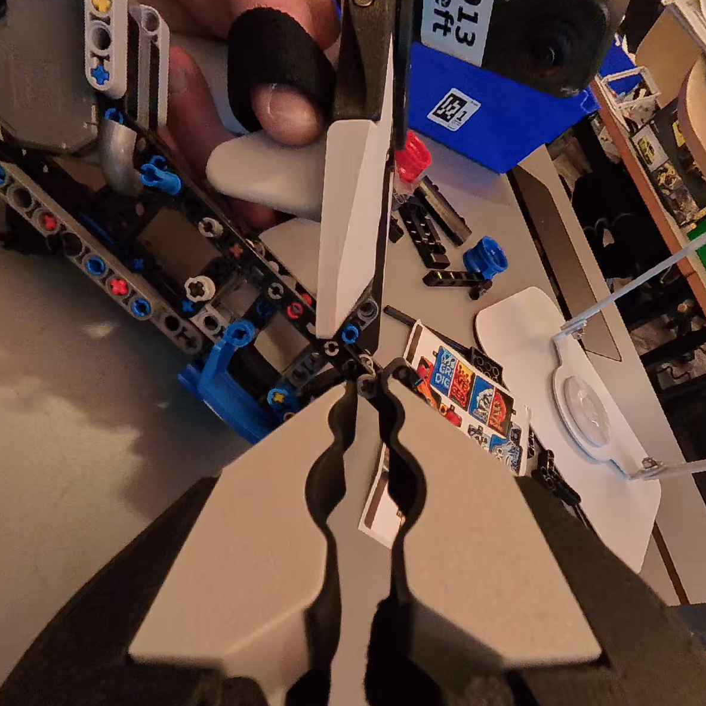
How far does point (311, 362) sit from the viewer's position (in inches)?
6.17

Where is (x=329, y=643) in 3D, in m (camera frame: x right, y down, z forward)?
(-0.004, 0.047, 0.071)

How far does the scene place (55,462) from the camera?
0.476 feet

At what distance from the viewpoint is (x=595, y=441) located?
36.5 cm

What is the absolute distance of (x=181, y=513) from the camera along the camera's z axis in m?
0.08

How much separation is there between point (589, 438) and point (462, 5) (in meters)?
0.29

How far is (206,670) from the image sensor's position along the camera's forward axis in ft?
0.19

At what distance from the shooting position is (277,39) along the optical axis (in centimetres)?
16.2

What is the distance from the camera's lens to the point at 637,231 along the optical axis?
5.852ft

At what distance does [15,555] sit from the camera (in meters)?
0.13

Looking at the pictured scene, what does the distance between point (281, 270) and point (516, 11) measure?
0.14 m

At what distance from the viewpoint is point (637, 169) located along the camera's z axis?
167.6 cm

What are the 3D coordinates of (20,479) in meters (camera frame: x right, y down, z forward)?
(-0.096, 0.038, 0.137)

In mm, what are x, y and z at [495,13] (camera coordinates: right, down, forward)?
(57, -131, 216)
